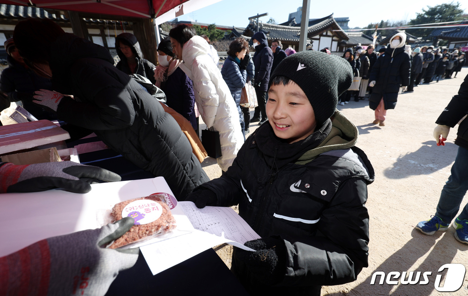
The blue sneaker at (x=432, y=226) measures 0.1m across.
